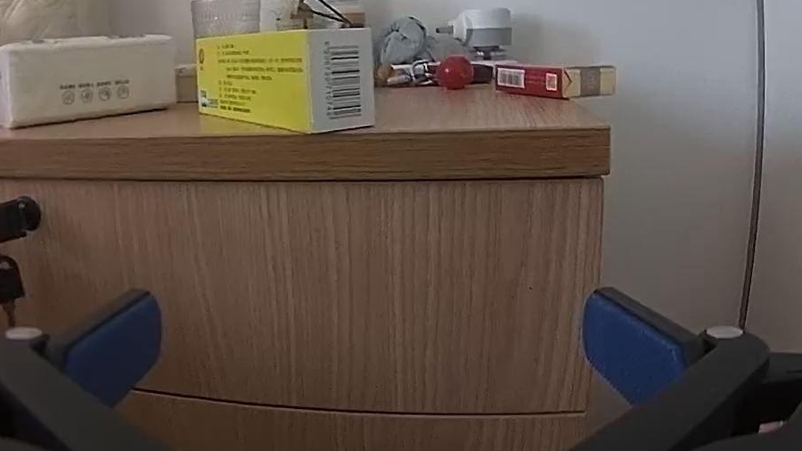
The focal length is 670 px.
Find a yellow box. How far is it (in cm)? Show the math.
Location: (305, 81)
Edge pixels: (282, 30), (287, 128)
Apparent span = √((287 - 282)² + (128 - 30)²) = 98 px
True span ≈ 5.0 cm
Distance = focal length × true span / apparent span = 670 × 5.0 / 98 = 34.2 cm
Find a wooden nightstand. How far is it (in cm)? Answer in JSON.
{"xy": [369, 299], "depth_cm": 34.9}
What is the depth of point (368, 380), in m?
0.357
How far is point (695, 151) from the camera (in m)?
0.750
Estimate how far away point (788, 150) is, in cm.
65.8
